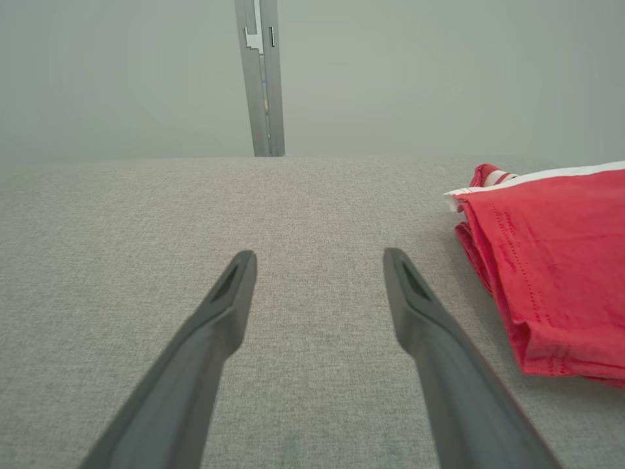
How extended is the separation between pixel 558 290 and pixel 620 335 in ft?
0.107

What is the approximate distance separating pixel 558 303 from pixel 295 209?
0.212m

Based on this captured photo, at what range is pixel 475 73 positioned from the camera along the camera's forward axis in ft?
2.170

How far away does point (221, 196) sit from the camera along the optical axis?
332mm

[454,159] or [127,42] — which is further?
[127,42]

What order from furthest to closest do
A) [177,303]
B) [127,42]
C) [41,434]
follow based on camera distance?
1. [127,42]
2. [177,303]
3. [41,434]

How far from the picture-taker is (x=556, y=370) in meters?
0.158

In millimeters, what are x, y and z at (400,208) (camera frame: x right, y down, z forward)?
(86, -24, 312)

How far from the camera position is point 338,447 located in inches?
6.07

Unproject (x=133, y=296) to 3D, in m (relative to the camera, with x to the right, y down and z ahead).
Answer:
(-0.127, 0.045, 0.223)

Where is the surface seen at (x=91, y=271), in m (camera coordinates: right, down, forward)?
(-0.173, 0.029, 0.244)

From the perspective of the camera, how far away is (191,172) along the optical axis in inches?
15.47

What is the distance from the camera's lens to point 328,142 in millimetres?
741

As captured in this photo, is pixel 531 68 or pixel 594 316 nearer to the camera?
pixel 594 316

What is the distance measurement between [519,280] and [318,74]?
23.85 inches

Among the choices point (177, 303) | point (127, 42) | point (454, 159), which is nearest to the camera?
point (177, 303)

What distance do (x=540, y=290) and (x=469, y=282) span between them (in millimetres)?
60

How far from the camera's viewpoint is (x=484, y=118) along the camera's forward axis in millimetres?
716

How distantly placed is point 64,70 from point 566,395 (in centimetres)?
89.8

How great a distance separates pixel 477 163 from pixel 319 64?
15.56 inches

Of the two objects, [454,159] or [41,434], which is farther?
[454,159]

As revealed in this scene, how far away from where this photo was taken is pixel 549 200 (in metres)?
0.203

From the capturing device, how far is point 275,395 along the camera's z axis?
0.565 ft
